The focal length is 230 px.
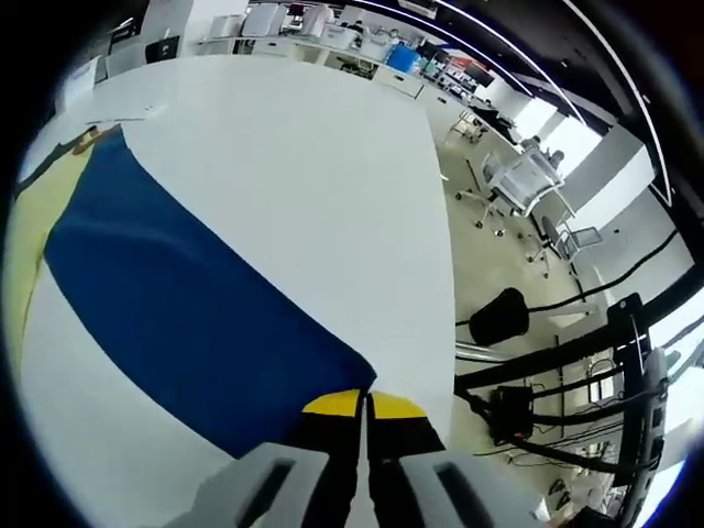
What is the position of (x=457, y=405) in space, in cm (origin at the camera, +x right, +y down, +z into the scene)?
(48.4, 62.1, 98.4)

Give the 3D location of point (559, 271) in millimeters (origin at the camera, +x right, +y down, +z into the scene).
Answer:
(2820, -165, 2408)

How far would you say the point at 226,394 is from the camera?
0.092m

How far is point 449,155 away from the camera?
8.105 ft

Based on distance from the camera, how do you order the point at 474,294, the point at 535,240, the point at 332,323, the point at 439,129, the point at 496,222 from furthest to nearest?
the point at 535,240, the point at 496,222, the point at 439,129, the point at 474,294, the point at 332,323

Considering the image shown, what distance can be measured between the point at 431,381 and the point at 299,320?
0.304ft

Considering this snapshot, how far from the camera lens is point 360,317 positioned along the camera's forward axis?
0.466ft

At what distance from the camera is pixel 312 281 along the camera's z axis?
5.57 inches

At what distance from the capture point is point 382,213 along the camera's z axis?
198 mm

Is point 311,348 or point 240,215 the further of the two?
point 240,215

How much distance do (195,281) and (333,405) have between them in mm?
103

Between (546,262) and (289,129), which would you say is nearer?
(289,129)

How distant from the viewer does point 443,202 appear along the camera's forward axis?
0.829ft

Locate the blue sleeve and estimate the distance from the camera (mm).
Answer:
(187, 320), 99 mm

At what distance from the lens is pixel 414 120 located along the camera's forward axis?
0.404 m

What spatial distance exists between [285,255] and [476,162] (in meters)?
2.988

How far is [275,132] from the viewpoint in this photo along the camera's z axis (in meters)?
0.207

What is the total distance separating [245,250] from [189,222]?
0.049 metres
